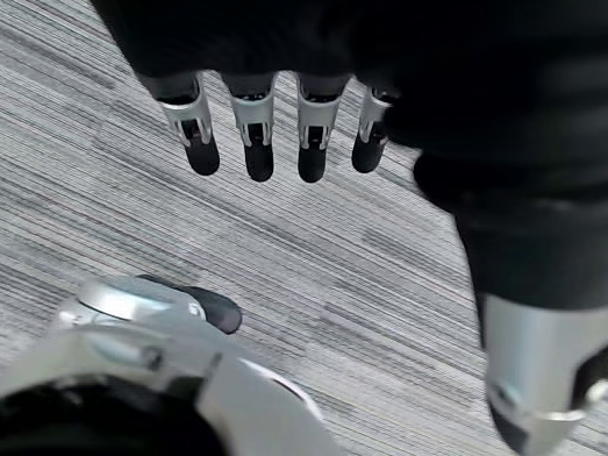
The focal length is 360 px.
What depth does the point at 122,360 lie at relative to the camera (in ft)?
0.498

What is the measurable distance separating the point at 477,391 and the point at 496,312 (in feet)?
2.422

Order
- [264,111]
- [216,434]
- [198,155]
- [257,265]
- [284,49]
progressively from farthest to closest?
[257,265] → [198,155] → [264,111] → [216,434] → [284,49]

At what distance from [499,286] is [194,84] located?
0.117 m

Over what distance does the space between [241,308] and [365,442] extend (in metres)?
0.328

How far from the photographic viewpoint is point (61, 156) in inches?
21.39

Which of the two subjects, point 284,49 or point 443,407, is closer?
point 284,49

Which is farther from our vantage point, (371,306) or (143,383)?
(371,306)

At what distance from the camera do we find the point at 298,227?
61.6 centimetres

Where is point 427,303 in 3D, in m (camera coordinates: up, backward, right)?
(-0.139, -0.660, 0.227)

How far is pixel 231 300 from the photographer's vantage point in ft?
1.889

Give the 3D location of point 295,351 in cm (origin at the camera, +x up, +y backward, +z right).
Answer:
(-21.0, -60.1, -1.4)

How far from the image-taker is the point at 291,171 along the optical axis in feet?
2.024

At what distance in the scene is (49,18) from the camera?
0.557 m

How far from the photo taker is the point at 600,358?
0.064 m

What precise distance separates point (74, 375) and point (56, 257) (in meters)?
0.472

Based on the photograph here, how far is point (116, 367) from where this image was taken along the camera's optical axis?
0.146 m

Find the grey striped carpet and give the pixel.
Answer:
[69,189]
